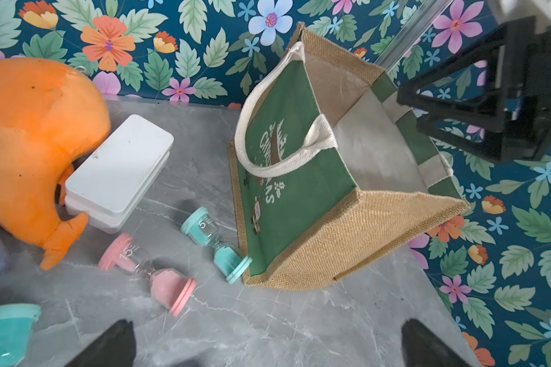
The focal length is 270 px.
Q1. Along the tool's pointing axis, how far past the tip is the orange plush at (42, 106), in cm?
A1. 22.8

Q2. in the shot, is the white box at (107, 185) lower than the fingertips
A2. no

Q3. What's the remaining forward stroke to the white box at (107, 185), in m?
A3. 0.214

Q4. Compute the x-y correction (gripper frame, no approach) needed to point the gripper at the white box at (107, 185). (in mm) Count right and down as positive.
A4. [-188, 61]

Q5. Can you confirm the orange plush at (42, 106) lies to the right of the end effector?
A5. no

